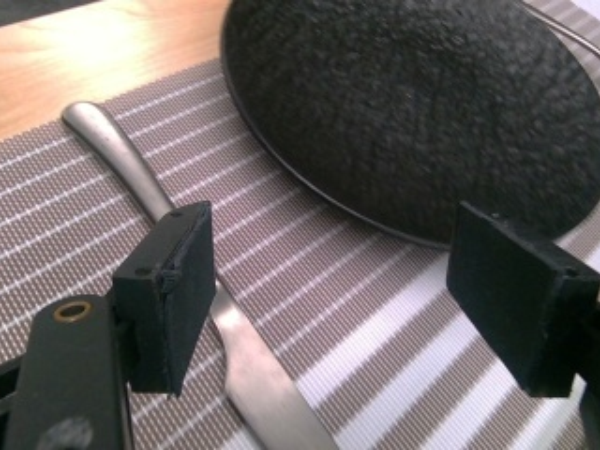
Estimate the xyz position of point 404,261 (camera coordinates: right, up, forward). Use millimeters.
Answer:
(46, -16, 180)

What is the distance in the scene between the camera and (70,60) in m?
0.203

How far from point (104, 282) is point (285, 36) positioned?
150mm

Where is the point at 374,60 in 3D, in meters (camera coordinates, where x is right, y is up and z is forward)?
(0.041, 0.091, 0.225)

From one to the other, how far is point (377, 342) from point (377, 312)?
0.040 ft

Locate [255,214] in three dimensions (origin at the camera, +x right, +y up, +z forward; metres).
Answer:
(-0.019, 0.004, 0.175)

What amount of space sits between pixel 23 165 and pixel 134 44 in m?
0.094

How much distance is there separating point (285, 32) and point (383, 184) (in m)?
0.100

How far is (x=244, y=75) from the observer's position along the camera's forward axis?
182mm

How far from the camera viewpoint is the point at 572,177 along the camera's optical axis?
0.200 m

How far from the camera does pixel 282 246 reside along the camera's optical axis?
0.171 metres

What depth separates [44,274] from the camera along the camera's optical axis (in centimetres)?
14.6

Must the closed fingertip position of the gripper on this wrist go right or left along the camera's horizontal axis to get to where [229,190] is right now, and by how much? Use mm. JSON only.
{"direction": "left", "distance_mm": 39}

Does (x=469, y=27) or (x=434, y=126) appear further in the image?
(x=469, y=27)

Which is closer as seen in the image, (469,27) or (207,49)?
(207,49)

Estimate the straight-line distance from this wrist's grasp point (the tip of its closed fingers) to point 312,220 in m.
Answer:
0.068

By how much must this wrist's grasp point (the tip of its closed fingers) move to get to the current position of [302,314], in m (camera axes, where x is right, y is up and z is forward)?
(-0.006, -0.028, 0.047)

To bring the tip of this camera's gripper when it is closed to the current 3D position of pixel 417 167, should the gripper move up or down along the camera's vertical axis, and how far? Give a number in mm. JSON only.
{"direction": "up", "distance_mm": 33}

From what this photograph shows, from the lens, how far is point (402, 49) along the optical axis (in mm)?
235

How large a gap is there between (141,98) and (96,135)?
3.2cm

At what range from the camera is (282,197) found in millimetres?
182

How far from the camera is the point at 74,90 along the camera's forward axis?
0.194m

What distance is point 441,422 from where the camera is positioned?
15.1 cm

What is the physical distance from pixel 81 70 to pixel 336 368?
0.188 metres

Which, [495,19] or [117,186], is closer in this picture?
[117,186]

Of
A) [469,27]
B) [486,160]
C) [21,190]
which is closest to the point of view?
[21,190]

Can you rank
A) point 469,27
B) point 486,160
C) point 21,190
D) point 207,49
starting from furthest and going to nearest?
point 469,27
point 207,49
point 486,160
point 21,190
